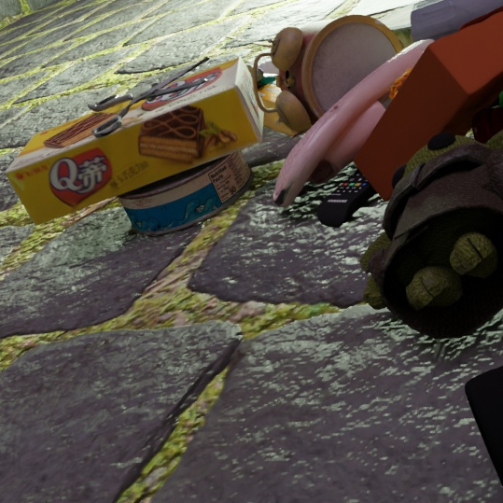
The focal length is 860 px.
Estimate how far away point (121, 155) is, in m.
0.798
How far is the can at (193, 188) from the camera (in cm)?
84.5
